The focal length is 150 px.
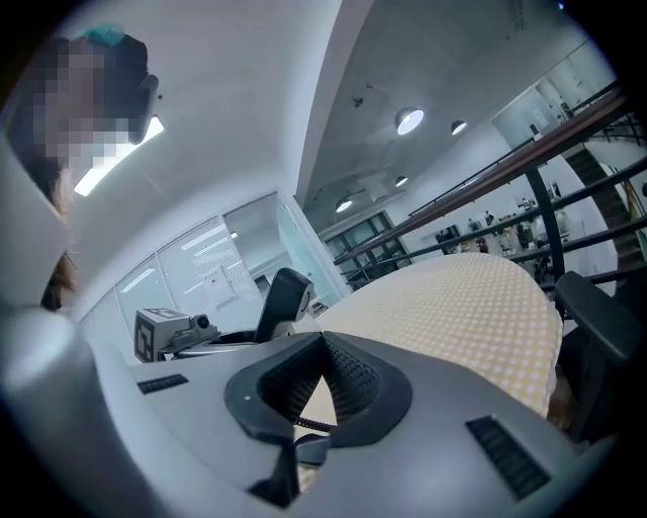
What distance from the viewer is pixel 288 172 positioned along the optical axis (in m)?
2.03

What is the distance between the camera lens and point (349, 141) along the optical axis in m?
3.12

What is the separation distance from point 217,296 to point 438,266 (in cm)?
219.5

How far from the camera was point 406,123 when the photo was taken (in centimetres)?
165.2

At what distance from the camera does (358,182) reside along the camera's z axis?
447.8 centimetres

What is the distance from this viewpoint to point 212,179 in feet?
6.19

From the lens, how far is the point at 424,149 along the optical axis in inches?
164.62

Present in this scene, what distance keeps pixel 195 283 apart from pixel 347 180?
5065mm

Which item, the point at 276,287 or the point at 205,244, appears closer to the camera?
the point at 276,287

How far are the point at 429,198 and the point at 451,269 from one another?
6559 mm

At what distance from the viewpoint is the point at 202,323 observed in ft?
0.55

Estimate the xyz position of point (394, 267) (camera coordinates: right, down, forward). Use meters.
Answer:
(2.689, 0.413, 5.426)

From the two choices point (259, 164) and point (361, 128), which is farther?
point (361, 128)

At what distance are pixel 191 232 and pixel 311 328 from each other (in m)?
2.31

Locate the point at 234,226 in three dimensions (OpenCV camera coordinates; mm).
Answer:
(-1494, -511, 2308)

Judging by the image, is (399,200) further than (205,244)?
Yes

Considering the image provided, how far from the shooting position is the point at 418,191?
5552 mm

